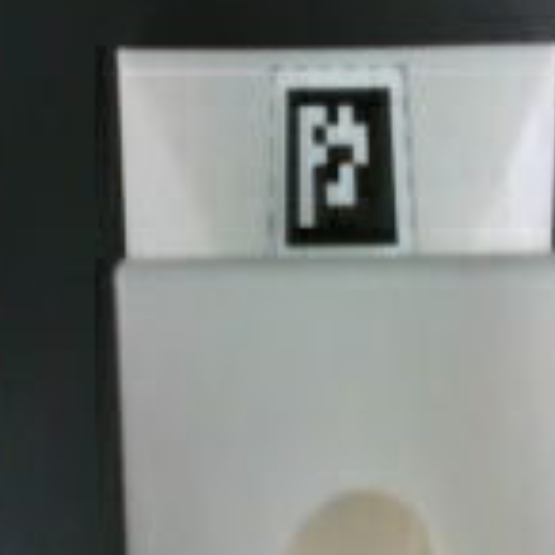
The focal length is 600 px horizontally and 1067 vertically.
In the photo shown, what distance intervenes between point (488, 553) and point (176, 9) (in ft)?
0.297

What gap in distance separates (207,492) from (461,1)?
87 mm

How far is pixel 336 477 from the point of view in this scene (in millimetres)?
66

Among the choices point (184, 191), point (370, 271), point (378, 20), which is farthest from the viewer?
point (378, 20)

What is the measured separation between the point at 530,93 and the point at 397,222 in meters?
0.031

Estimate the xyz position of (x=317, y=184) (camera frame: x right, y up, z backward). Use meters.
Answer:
(0.008, 0.010, -0.114)

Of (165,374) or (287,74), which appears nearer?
(165,374)

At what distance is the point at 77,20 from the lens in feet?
0.423

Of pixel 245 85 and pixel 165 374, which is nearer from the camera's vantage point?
pixel 165 374

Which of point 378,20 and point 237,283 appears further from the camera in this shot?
point 378,20

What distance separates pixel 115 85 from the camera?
5.11 inches

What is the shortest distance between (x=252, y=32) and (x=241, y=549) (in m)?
0.076

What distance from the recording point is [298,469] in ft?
0.217

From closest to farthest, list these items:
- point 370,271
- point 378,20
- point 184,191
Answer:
point 370,271 → point 184,191 → point 378,20

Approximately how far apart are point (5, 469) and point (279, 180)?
76 millimetres

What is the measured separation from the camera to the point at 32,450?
0.138m

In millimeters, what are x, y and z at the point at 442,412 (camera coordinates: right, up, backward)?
(18, -8, -65)

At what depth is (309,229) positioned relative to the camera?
0.113 meters

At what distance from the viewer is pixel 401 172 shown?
114mm

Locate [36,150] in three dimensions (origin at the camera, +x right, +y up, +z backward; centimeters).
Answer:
(-5.1, 1.5, -13.2)

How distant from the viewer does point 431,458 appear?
0.215ft

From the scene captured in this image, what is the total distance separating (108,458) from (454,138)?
0.279ft

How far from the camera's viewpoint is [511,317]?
2.50 inches
